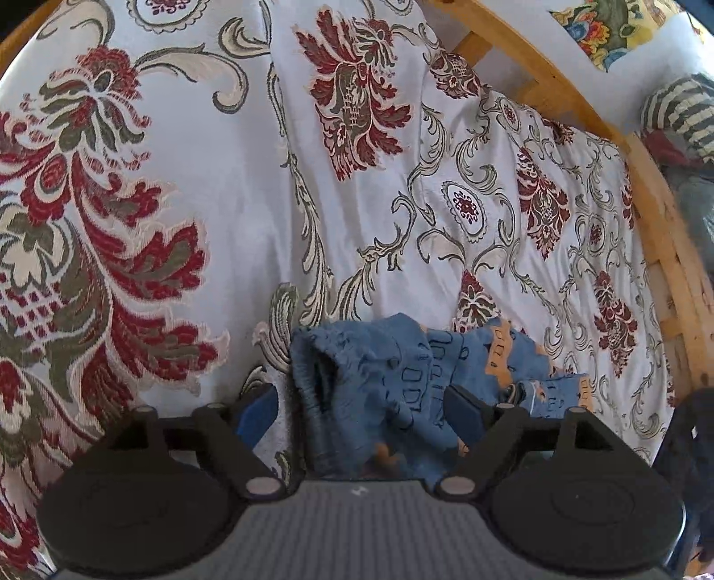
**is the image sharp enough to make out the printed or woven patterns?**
Yes, patterns are clear

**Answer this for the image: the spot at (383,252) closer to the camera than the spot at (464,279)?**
Yep

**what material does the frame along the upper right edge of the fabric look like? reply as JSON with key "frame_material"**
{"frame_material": "wood"}

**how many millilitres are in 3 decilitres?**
3 decilitres is 300 millilitres.

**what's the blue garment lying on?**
It's lying on the white fabric with the red floral pattern.

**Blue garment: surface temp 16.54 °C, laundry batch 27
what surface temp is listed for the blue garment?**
16.54 °C

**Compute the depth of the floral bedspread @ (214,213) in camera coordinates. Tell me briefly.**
About 0.131 m.

